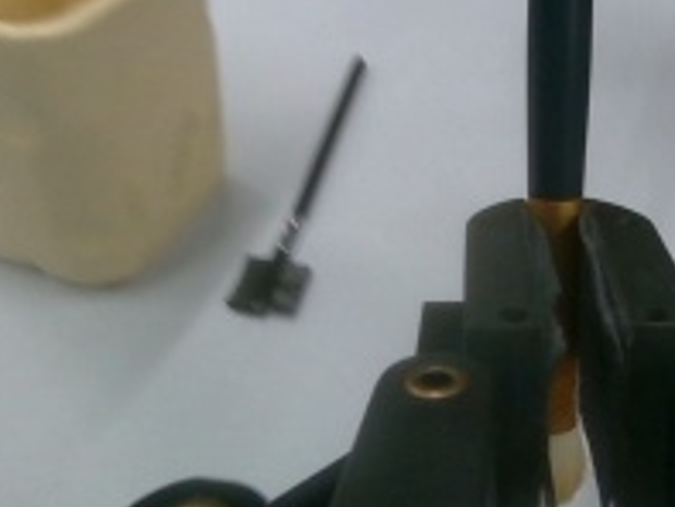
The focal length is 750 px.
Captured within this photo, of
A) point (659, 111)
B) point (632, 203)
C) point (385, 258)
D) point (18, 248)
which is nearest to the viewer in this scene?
point (18, 248)

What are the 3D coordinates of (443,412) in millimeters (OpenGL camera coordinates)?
(10, -14, -66)

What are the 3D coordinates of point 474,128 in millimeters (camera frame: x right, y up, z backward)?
(67, 61, -356)

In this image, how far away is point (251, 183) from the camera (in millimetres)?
327

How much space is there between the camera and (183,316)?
0.28m

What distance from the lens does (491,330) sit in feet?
0.24

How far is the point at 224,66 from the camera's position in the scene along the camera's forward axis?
37.9 centimetres

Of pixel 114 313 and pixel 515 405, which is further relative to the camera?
pixel 114 313

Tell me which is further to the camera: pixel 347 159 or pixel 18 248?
pixel 347 159

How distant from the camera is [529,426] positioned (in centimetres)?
7.5

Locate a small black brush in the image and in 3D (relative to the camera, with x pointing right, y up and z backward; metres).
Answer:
(306, 190), at (-0.011, 0.027, -0.322)

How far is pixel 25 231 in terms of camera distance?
26.7 cm

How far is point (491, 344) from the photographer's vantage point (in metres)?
0.07

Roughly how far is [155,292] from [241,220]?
45mm

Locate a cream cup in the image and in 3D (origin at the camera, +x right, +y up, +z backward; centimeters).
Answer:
(15, 63), at (-8.2, 5.0, -21.0)

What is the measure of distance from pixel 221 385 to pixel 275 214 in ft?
0.27

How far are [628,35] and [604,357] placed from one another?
39.7 cm

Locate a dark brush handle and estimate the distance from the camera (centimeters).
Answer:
[560,11], 8.2 centimeters

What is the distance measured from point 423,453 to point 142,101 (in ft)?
0.67

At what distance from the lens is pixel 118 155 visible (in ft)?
0.80
